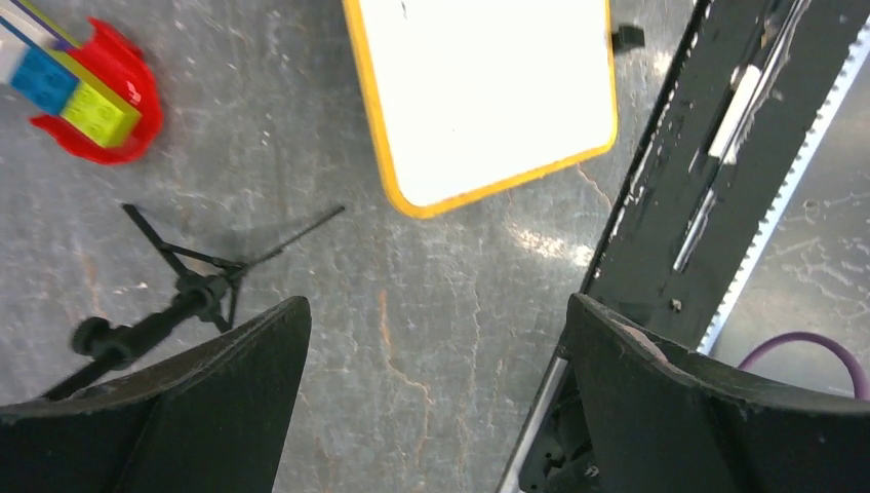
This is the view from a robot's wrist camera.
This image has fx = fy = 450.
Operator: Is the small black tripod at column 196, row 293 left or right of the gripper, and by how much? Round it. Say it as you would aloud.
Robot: Eighteen centimetres left
